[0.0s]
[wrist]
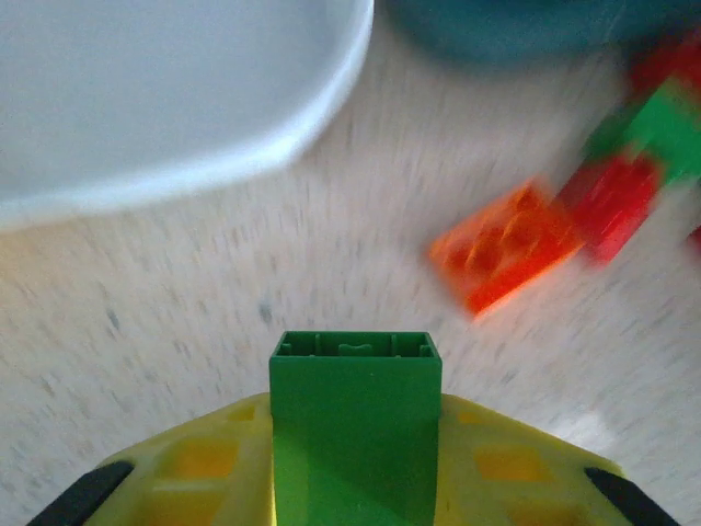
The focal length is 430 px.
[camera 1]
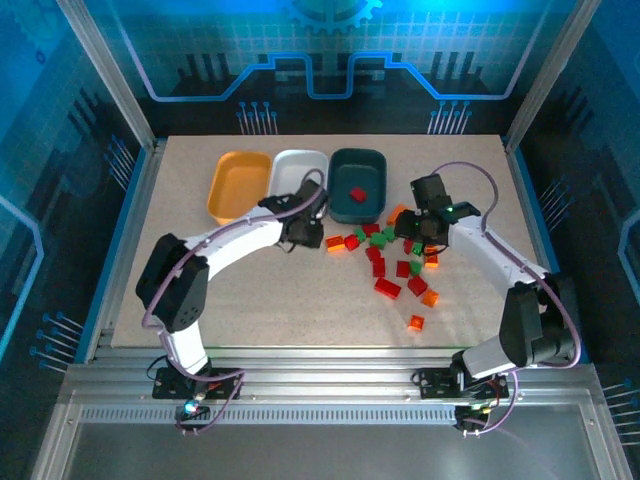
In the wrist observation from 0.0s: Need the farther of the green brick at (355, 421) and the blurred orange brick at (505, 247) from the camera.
That would be the blurred orange brick.
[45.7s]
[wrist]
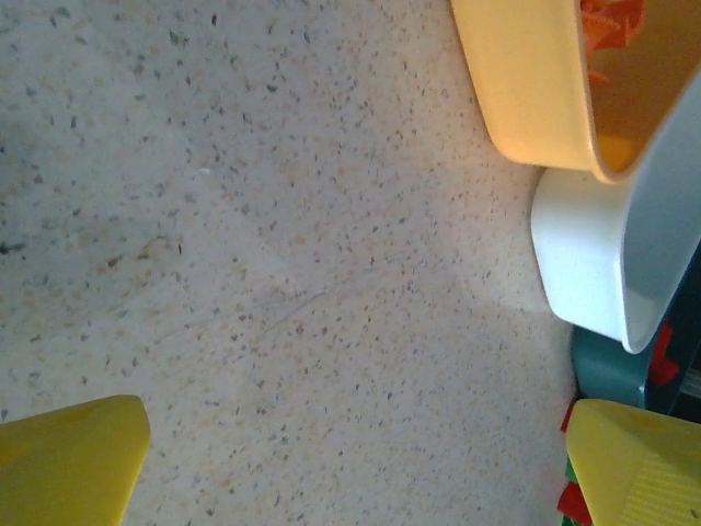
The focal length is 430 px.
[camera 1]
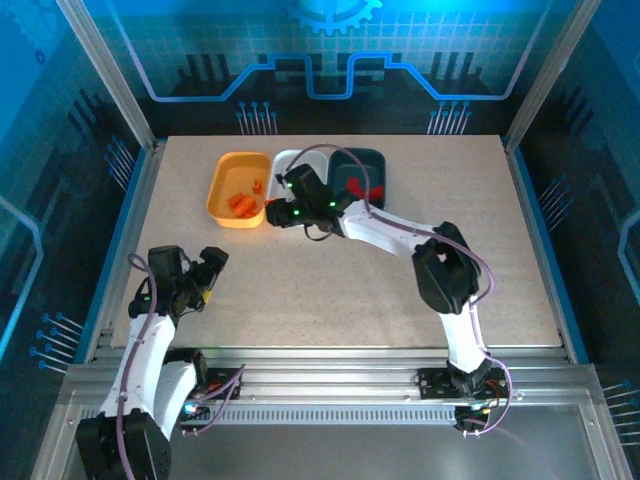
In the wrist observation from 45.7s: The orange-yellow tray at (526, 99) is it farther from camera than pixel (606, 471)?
Yes.
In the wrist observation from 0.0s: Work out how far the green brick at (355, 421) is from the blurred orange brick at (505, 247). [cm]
Around 10 centimeters.
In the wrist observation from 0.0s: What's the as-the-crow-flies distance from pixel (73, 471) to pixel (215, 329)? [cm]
It's about 9 centimeters.
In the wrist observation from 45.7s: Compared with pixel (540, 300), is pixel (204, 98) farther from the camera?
No.
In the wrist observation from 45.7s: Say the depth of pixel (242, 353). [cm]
About 17 centimeters from the camera.
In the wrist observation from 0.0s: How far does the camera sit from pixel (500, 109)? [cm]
18 centimeters.
